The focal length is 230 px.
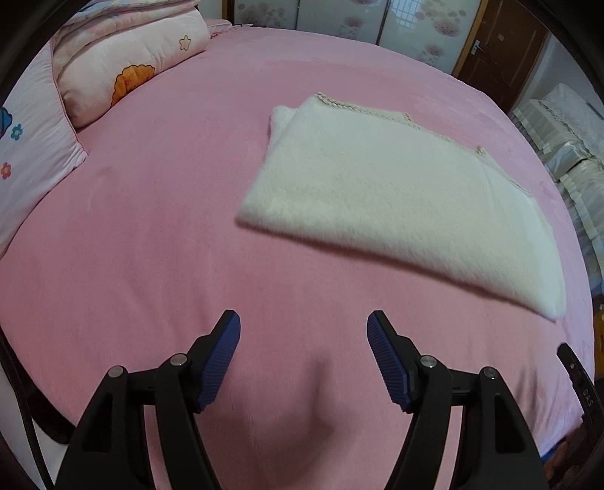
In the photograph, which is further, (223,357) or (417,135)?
(417,135)

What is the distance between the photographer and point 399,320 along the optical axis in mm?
180

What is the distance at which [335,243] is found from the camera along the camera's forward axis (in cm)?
21.0

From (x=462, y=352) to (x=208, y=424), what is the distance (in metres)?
0.23

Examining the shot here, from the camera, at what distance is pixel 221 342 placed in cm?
9.1

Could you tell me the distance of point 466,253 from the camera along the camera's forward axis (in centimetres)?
20.6

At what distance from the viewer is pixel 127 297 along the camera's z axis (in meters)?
0.17

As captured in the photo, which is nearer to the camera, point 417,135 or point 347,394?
point 347,394

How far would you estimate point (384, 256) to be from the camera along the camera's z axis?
210 millimetres

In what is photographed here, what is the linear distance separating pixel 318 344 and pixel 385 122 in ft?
1.08

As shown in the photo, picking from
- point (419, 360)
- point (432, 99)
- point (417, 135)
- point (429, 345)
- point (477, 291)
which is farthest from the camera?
point (432, 99)

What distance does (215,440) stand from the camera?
0.12 m

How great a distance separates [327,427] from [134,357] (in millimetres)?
167

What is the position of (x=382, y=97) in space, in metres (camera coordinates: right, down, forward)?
(0.185, -0.360, 0.412)

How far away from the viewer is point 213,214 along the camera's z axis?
217mm

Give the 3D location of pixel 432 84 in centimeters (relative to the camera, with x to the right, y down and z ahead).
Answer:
(50.3, -65.6, 59.6)

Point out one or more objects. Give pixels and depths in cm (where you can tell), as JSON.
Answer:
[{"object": "folded quilt", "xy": [125, 56]}, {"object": "white fluffy garment", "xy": [396, 199], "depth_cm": 23.7}, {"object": "pink bed", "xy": [151, 226], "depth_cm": 20.3}]

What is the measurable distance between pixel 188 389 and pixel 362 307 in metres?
0.15
